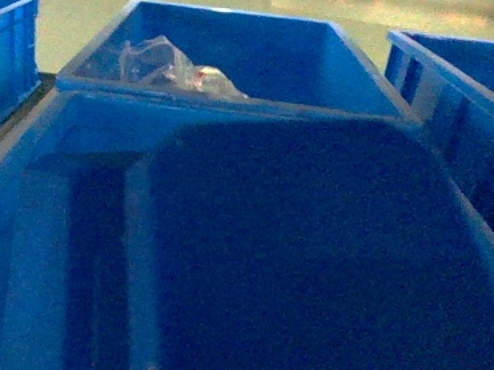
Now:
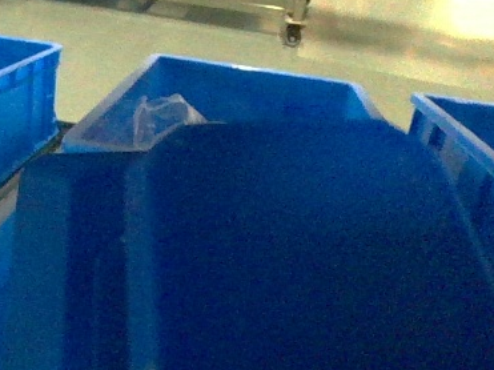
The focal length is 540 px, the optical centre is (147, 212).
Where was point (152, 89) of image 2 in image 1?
[135, 34]
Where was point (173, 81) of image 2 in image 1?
[155, 26]
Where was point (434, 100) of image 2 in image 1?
[411, 36]
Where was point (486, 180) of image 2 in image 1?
[462, 103]
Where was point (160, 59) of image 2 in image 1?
[141, 4]
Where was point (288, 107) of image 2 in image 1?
[268, 48]
